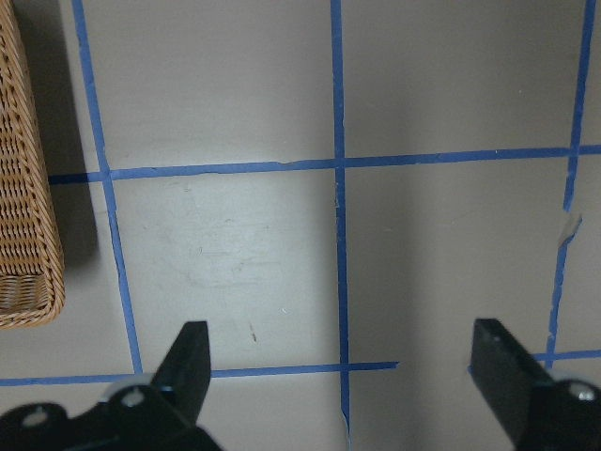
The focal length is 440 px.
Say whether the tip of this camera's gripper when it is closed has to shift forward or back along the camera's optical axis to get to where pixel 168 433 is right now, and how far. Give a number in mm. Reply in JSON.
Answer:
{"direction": "back", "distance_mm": 78}

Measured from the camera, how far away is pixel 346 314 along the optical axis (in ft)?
1.576

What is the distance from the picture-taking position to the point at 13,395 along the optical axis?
1.639 feet

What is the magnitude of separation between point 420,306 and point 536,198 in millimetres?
165

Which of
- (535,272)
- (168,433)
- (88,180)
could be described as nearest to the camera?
(168,433)

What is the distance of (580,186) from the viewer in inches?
17.71

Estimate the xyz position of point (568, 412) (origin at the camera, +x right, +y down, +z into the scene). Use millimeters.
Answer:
(54, 40, 91)

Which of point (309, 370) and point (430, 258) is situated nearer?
point (430, 258)

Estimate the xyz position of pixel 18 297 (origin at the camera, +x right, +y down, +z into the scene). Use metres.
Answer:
(-0.284, 0.072, 0.429)

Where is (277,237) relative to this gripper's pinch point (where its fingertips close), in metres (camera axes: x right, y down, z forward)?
(-0.043, -0.025, 0.296)

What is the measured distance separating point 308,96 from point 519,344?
1.106 feet

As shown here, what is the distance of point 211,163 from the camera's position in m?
0.433

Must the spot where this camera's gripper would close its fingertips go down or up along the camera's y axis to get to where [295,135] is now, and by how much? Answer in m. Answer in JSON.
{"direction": "up", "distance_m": 0.124}

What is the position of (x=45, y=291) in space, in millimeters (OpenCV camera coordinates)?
(-246, 63, 409)

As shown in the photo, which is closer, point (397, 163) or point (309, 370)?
point (397, 163)

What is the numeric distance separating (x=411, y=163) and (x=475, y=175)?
0.067 m

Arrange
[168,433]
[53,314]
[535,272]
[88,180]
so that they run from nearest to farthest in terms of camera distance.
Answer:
[168,433], [53,314], [88,180], [535,272]

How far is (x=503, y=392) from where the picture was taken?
12.1 cm

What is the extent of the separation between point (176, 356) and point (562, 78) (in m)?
0.448

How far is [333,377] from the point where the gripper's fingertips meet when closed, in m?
0.369

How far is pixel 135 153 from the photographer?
0.428 metres

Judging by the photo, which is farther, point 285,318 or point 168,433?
point 285,318

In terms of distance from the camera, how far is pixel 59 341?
48.2cm

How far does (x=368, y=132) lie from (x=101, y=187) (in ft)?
0.883

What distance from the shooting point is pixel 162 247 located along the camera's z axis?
0.455m

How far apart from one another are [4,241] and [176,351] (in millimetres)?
406

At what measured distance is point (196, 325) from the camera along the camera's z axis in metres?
0.137
